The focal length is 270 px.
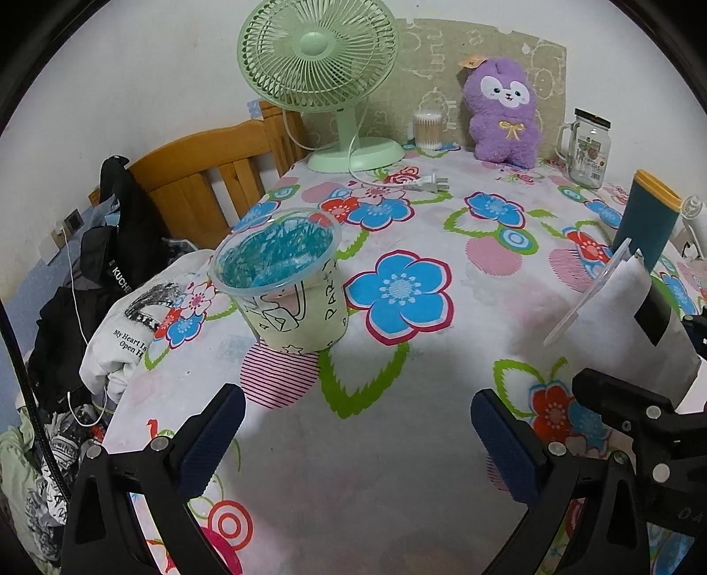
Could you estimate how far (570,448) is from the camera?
0.344 feet

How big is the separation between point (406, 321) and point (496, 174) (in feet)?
1.06

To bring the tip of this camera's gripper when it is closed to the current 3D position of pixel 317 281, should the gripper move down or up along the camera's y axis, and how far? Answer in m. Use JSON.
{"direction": "up", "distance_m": 0.048}

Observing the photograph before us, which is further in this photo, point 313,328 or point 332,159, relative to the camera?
point 332,159

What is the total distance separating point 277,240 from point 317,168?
30.3cm

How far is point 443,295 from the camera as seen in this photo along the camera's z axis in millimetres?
196

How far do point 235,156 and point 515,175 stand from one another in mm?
583

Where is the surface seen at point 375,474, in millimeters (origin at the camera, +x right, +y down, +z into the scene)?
(10, 85, 122)

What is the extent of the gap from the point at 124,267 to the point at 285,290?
2.478ft

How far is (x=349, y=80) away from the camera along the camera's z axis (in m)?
0.26

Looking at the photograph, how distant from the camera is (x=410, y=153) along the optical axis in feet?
1.42

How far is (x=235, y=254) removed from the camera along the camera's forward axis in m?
0.16

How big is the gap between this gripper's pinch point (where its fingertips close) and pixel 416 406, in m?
0.04

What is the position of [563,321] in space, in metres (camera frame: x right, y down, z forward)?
(0.157, 0.010, 0.162)

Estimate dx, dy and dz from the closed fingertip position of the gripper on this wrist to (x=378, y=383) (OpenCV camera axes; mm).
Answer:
(14, 10, 27)

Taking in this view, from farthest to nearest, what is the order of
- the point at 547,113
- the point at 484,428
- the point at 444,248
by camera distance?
the point at 547,113 → the point at 444,248 → the point at 484,428

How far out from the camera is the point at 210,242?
2.453 ft

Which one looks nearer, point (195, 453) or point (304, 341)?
point (195, 453)

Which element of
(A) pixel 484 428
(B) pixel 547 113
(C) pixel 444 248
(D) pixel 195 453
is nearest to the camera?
(D) pixel 195 453

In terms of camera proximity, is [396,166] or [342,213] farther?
[396,166]

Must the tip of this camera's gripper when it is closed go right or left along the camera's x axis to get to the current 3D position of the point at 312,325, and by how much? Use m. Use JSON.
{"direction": "left", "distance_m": 0.025}

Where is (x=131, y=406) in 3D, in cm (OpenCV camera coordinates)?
(-18.9, 8.2, 15.9)

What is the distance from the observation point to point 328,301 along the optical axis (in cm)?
15.1

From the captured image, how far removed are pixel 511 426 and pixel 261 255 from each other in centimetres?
17.3

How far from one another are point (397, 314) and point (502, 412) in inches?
4.41

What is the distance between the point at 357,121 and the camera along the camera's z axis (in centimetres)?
46.1

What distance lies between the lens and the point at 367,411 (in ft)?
0.48
